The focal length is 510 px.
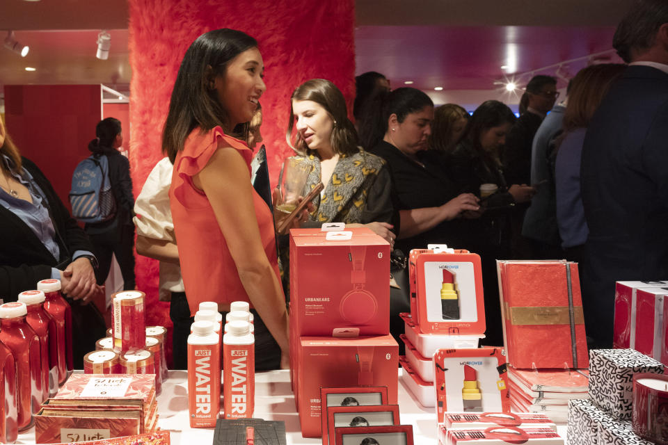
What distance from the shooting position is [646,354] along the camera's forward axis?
48.3 inches

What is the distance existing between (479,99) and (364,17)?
735mm

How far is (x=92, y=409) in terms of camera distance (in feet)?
3.59

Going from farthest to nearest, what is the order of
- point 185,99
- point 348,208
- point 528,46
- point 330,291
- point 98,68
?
1. point 98,68
2. point 528,46
3. point 348,208
4. point 185,99
5. point 330,291

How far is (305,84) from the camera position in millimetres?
2322

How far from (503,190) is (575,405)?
5.49 feet

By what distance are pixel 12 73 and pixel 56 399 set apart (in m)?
2.83

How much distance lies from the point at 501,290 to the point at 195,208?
3.37 ft

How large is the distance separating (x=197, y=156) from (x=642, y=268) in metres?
1.86

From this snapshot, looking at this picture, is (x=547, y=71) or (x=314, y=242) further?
(x=547, y=71)

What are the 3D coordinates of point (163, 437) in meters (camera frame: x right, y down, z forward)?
(-0.36, 0.45, 1.06)

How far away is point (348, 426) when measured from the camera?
110 cm

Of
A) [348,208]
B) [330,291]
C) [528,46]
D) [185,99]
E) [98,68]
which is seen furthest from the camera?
[98,68]

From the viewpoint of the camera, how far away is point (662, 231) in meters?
2.13

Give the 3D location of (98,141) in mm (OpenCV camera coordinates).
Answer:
(-1449, -499, 3129)

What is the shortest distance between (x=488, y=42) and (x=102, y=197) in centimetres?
235

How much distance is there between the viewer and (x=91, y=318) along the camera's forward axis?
220 cm

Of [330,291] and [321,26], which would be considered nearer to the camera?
[330,291]

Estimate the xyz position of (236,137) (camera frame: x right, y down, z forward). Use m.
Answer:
(-0.39, -0.34, 2.01)

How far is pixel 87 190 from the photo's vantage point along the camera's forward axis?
306 centimetres

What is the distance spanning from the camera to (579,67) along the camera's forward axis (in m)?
2.65

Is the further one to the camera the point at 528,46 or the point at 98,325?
the point at 528,46

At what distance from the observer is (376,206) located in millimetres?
2322
